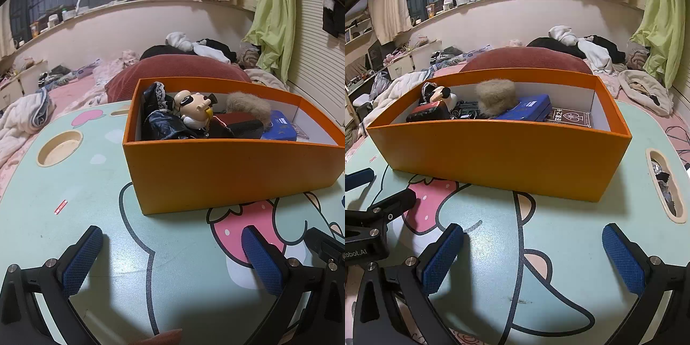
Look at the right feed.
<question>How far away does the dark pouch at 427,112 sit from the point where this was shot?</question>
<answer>Close to 15.5 cm.</answer>
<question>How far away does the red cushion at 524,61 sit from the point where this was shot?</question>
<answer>Close to 30.8 cm.</answer>
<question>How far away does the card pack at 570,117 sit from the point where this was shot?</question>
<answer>Close to 20.6 cm.</answer>
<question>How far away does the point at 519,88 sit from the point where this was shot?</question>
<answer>Close to 21.6 cm.</answer>
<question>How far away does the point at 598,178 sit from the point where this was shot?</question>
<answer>Close to 10.8 cm.</answer>
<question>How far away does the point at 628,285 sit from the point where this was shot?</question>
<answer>Close to 5.7 cm.</answer>
